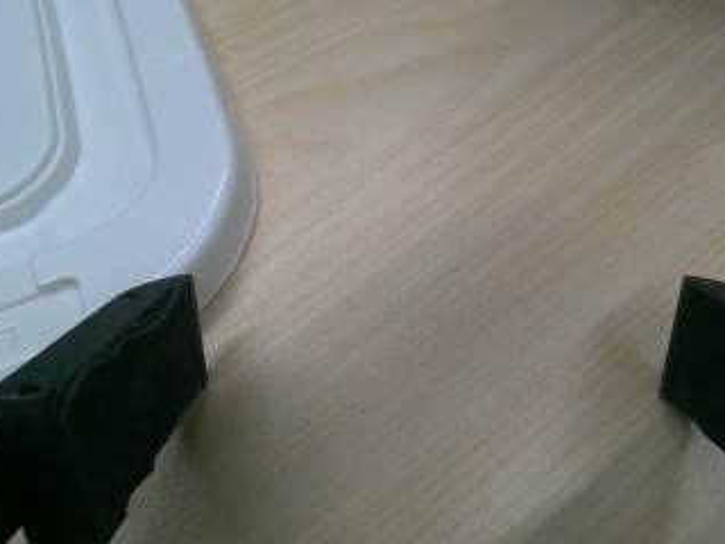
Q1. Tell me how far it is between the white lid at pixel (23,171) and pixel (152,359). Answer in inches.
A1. 2.8 inches

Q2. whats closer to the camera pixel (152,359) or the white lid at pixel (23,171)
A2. Pixel (152,359)

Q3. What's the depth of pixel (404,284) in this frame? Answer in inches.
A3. 4.2 inches

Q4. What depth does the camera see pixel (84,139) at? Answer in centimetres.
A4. 12.1 centimetres

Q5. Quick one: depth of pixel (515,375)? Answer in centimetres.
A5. 9.8 centimetres

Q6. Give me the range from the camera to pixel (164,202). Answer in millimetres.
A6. 104 millimetres

